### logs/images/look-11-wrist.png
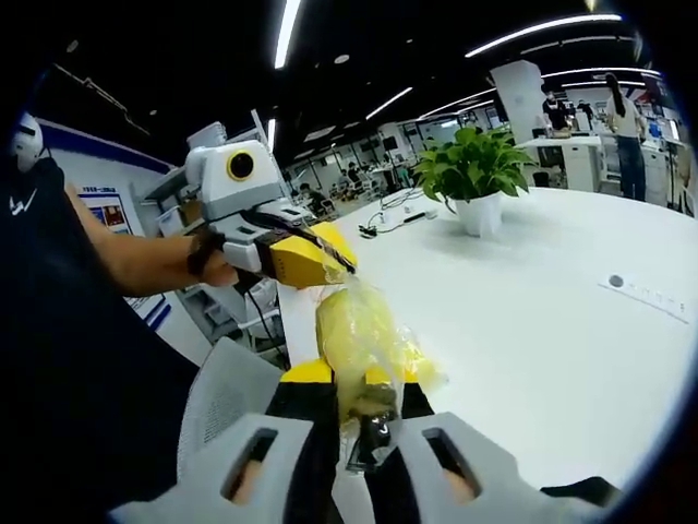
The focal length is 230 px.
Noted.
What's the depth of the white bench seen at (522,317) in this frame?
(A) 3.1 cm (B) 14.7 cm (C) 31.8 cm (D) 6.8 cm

C

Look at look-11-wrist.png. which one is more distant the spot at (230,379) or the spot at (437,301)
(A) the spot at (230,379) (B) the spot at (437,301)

B

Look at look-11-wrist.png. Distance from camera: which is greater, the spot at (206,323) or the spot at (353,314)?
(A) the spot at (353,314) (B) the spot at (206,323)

B

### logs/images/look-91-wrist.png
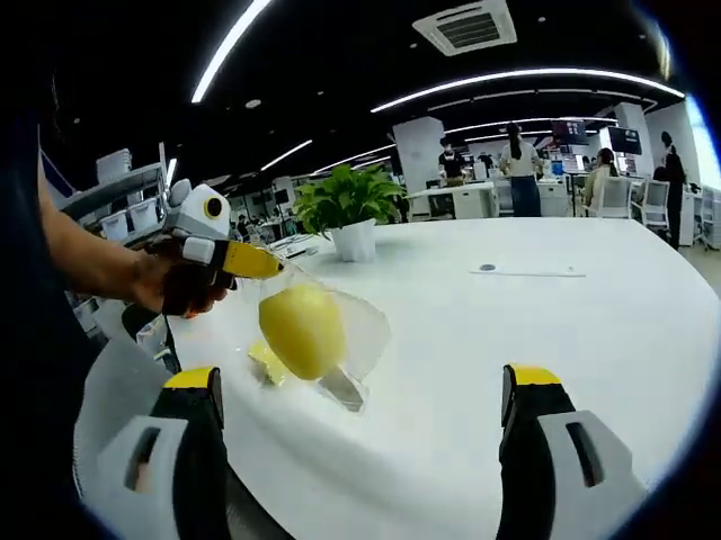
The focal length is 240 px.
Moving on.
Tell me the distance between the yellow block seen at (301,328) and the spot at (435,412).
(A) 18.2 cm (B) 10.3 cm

A

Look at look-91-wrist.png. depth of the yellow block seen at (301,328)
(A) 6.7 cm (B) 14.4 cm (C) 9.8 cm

B

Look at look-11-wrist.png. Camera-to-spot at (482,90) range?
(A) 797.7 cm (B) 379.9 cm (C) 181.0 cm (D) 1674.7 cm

B

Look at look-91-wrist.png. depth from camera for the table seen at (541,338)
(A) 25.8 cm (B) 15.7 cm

A

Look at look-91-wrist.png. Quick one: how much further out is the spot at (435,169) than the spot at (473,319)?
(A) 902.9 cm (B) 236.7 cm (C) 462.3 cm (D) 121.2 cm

C

